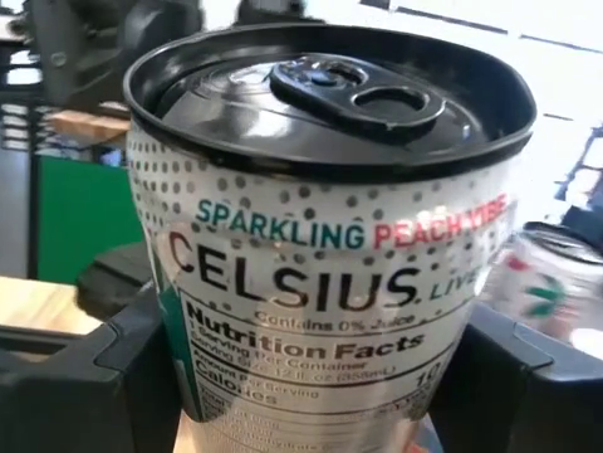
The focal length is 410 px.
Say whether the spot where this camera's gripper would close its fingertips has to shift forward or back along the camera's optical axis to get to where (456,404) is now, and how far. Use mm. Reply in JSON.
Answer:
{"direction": "back", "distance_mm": 27}

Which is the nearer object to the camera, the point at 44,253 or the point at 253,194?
the point at 253,194

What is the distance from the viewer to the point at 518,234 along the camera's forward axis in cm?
26.9

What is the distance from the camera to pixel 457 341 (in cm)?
7.3

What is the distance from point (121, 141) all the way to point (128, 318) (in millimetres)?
1391

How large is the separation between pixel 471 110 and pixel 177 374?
0.07 m

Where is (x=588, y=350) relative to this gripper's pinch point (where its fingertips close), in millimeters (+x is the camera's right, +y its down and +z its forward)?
(150, 49, 118)

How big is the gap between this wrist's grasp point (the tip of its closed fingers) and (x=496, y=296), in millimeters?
207

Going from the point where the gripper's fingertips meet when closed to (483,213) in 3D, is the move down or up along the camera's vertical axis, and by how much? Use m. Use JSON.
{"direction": "up", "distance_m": 0.019}

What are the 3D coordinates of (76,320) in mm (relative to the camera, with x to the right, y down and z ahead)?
(-297, 123, 514)

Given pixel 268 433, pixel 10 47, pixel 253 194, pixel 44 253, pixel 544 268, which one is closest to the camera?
pixel 253 194

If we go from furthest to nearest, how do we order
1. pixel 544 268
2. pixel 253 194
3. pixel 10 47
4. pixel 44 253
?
pixel 44 253 → pixel 544 268 → pixel 10 47 → pixel 253 194

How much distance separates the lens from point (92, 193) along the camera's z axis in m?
1.32

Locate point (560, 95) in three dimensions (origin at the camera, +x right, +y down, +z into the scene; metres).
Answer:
(2.400, -1.221, 3.944)

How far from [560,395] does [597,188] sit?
389.8cm

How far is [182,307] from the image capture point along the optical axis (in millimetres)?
62

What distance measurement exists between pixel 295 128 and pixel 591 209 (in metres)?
3.44

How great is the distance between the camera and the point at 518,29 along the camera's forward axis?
3.89 m

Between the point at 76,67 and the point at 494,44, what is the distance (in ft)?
14.84

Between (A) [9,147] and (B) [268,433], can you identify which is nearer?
(B) [268,433]

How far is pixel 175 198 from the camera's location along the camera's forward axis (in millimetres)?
52

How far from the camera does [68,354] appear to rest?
0.06 meters

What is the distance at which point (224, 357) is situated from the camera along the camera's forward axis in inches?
2.51

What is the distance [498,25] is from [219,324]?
4638mm

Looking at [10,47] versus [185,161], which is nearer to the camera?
[185,161]

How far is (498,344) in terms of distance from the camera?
71 mm

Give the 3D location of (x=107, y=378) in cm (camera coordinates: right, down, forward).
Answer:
(-2.7, 2.1, 5.6)
